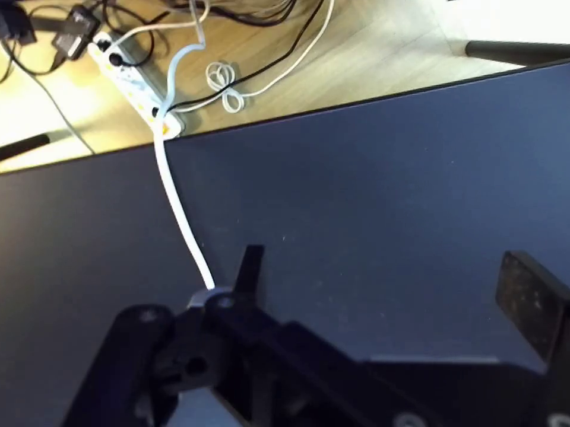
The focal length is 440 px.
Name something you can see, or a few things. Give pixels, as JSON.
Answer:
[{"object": "cable", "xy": [180, 208]}]

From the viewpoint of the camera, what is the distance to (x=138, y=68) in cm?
126.4

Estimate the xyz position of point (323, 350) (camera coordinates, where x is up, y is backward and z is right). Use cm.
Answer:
(-2.8, -9.0, 0.8)

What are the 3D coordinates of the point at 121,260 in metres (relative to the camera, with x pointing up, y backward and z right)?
(-0.058, -0.552, -0.204)

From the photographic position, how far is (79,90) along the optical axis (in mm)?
1344

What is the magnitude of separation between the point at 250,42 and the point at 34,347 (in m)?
0.93

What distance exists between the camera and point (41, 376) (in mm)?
647

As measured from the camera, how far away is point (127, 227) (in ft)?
1.75

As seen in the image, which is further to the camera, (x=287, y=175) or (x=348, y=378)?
(x=287, y=175)

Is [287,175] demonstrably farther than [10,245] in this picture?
No

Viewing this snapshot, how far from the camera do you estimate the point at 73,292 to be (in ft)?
1.91

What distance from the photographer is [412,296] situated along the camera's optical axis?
0.52 meters

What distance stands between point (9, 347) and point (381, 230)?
0.55 meters

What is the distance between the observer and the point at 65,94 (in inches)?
53.34

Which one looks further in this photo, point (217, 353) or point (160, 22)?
point (160, 22)

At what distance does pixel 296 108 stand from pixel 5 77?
89.2cm

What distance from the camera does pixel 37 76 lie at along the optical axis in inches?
52.86

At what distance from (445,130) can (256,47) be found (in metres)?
0.90
